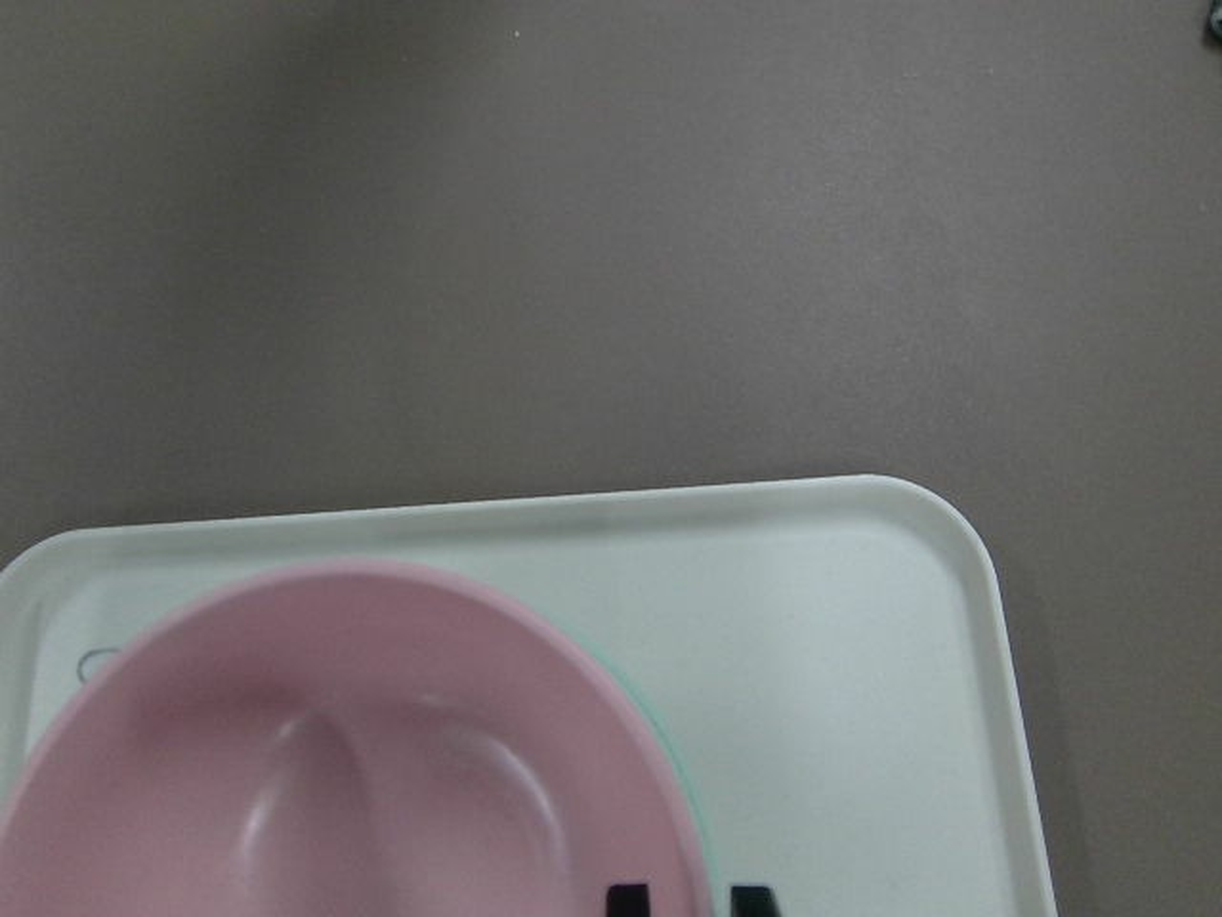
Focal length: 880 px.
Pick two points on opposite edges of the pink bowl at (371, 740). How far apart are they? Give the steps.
Physical span ≈ 13.0 cm
Edge pixels: (44, 739), (653, 739)
Apparent span = 653 − 44 = 609 px
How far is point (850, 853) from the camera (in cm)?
24.3
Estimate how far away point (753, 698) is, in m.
0.26
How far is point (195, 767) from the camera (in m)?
0.21
